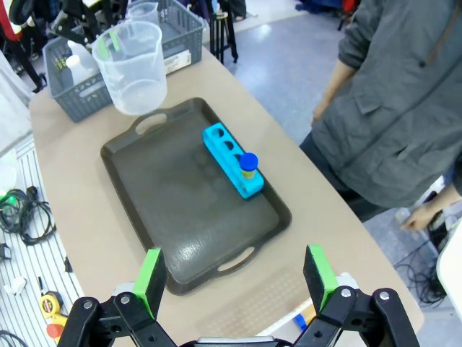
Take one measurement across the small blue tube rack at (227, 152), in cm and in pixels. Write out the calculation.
True size: about 17.5 cm
Edge pixels: (209, 126), (256, 192)
Apparent size = sqrt((256 - 209)^2 + (192 - 126)^2) = 81 px
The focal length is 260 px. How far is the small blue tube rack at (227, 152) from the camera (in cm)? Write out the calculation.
Depth = focal length * true size / apparent size = 260 * 17.5 / 81 = 56.2 cm
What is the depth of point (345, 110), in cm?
58.1
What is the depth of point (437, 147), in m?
0.425
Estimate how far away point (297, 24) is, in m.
2.311
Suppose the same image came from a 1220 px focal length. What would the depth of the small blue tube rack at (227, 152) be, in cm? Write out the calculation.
Depth = focal length * true size / apparent size = 1220 * 17.5 / 81 = 263.6 cm
